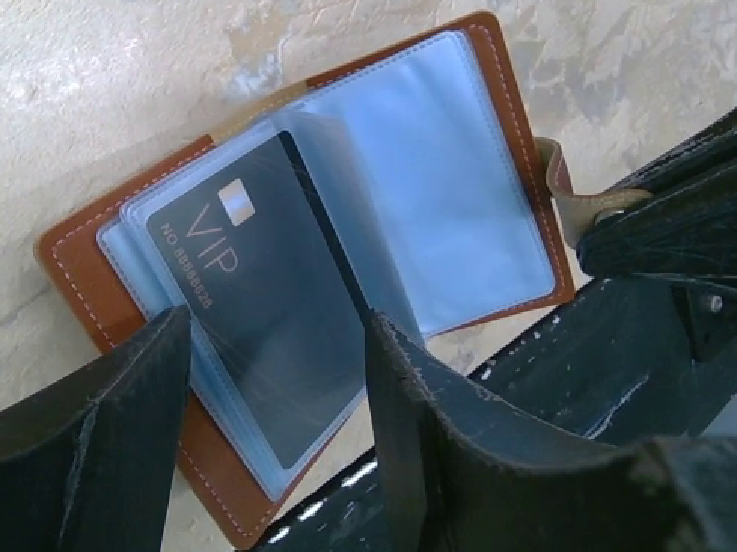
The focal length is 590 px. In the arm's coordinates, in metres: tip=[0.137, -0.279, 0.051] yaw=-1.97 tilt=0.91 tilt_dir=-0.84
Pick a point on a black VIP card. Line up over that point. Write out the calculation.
Black VIP card: at (253, 288)
Spot straight below the gripper: (250, 311)
Gap right in the picture ≈ 0.002 m
Gap up in the picture ≈ 0.006 m
Picture right, in the arm's axes = (cos(yaw), sin(yaw)) = (cos(-1.97), sin(-1.97)) = (-0.389, -0.921)
Picture up, in the arm's axes = (-sin(yaw), cos(yaw)) = (0.921, -0.389)
Move = gap right * picture right + gap up * picture up = 0.002 * (-0.389, -0.921) + 0.006 * (0.921, -0.389) = (0.005, -0.004) m
Target = tip + move = (0.137, -0.279) + (0.005, -0.004) = (0.142, -0.283) m
Length of the move = sqrt(0.005^2 + (-0.004)^2) = 0.006 m
Lined up before the move (within 0.02 m)? 0.006 < 0.02, so yes
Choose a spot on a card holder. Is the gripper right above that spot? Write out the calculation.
Card holder: at (449, 175)
Spot straight below the gripper: (250, 311)
Gap right in the picture ≈ 0.061 m
Gap up in the picture ≈ 0.039 m
Picture right, in the arm's axes = (cos(yaw), sin(yaw)) = (cos(-1.97), sin(-1.97)) = (-0.389, -0.921)
Picture up, in the arm's axes = (-sin(yaw), cos(yaw)) = (0.921, -0.389)
Move = gap right * picture right + gap up * picture up = 0.061 * (-0.389, -0.921) + 0.039 * (0.921, -0.389) = (0.012, -0.071) m
Target = tip + move = (0.137, -0.279) + (0.012, -0.071) = (0.149, -0.350) m
Length of the move = sqrt(0.012^2 + (-0.071)^2) = 0.072 m
Lined up (within 0.02 m)? 0.072 >= 0.02, so no
